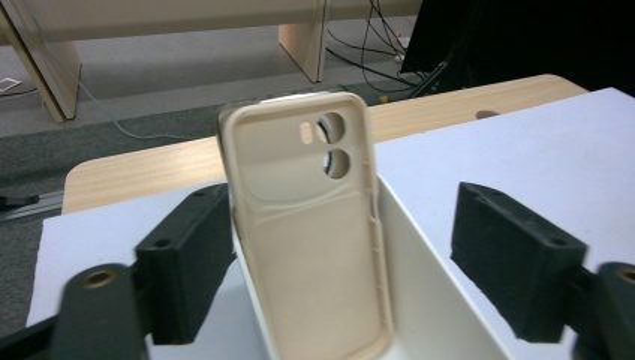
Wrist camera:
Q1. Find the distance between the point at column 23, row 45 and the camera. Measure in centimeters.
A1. It's about 122.1cm away.

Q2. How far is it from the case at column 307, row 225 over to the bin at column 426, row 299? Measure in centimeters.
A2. Close to 7.8cm.

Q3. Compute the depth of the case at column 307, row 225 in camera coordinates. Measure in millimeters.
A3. Estimated at 192mm.

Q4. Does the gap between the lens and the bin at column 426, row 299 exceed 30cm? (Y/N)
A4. N

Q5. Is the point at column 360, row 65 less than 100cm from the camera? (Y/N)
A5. N

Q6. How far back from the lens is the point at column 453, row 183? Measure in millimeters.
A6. About 348mm from the camera.

